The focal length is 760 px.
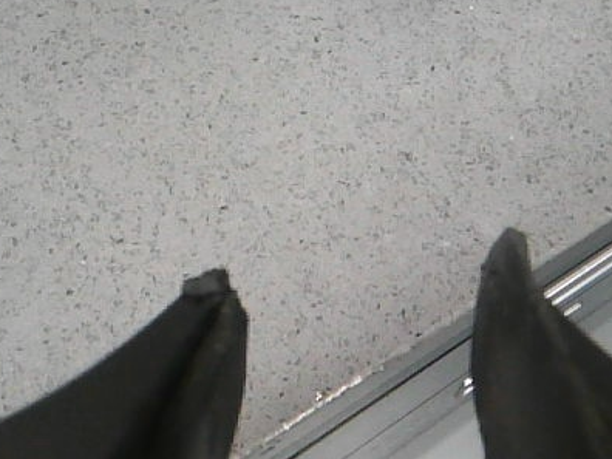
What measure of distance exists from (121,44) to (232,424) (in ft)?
1.01

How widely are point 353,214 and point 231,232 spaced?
5.6 cm

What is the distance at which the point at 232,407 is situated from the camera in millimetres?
118

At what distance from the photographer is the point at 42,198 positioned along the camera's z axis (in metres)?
0.36

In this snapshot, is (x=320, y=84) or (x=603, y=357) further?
(x=320, y=84)

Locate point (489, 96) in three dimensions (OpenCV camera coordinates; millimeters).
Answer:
(91, -66, 368)

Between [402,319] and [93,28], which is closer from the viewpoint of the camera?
[402,319]

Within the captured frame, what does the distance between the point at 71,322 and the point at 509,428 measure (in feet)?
0.86

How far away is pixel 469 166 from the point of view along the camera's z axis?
1.161 ft

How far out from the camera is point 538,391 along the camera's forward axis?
96mm

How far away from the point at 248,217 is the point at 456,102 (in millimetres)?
117

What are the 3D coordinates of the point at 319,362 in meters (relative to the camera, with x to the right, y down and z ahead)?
(0.006, 0.055, 0.323)

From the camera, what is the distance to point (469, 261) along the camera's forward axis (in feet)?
1.10

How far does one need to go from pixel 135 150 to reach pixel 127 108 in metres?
0.02

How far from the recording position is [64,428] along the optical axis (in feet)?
0.26

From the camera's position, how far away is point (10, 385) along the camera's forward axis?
0.33m

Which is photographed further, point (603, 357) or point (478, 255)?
point (478, 255)

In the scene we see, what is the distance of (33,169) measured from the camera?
14.38 inches

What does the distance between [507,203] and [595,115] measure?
6.8 centimetres

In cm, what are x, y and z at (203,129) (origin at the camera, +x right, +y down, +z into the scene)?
(-5.0, -4.9, 36.9)

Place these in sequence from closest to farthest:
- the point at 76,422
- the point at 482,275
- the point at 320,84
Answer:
the point at 76,422 < the point at 482,275 < the point at 320,84

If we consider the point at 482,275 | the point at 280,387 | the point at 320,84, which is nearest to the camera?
the point at 482,275

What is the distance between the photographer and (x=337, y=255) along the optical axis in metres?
0.34
